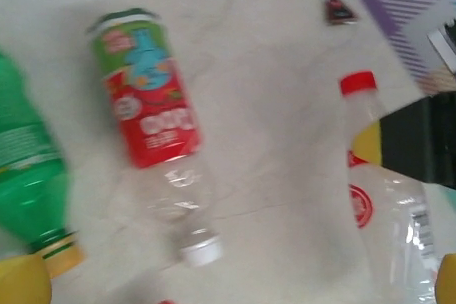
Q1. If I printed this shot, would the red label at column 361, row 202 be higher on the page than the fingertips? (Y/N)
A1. Y

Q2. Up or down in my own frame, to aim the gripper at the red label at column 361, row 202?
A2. down

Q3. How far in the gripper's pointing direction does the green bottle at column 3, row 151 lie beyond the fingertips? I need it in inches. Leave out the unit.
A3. 5.4

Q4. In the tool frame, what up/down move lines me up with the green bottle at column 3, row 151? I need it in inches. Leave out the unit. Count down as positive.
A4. 1.7

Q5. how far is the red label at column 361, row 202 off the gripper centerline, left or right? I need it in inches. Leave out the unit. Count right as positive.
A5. 3.8

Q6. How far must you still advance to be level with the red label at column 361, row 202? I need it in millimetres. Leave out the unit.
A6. 183

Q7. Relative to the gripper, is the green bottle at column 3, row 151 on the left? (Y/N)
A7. Y

